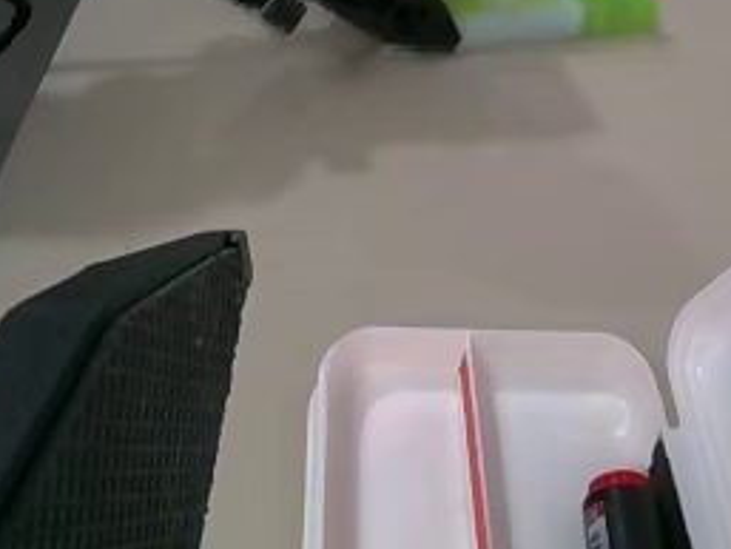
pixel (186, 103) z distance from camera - 15.2in
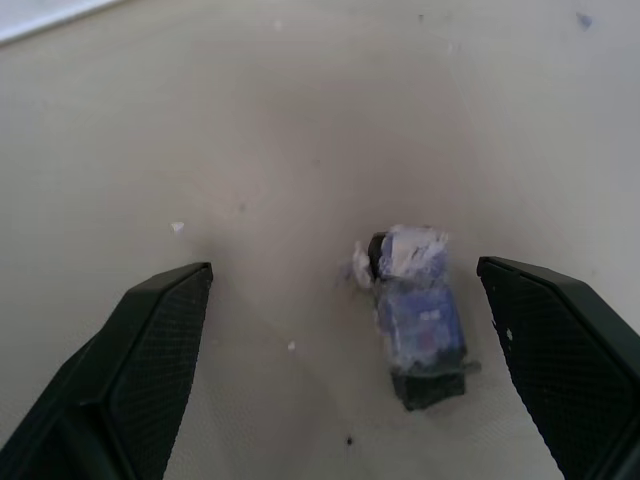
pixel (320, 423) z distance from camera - 3.6in
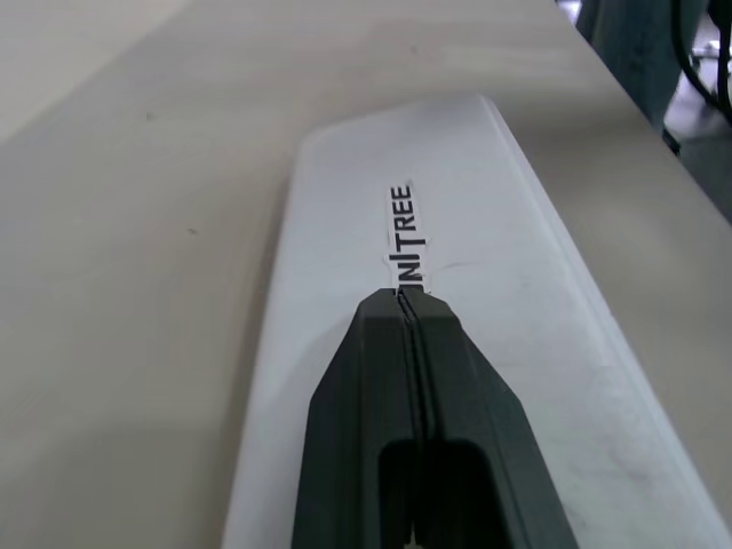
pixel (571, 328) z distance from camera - 3.8in
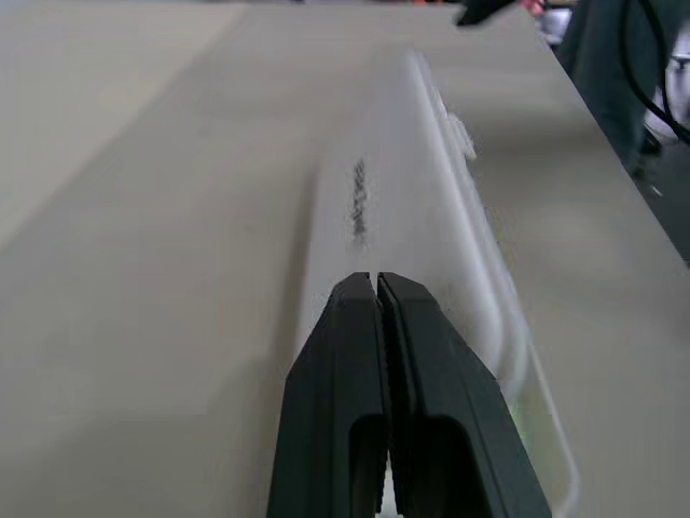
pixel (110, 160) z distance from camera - 11.6in
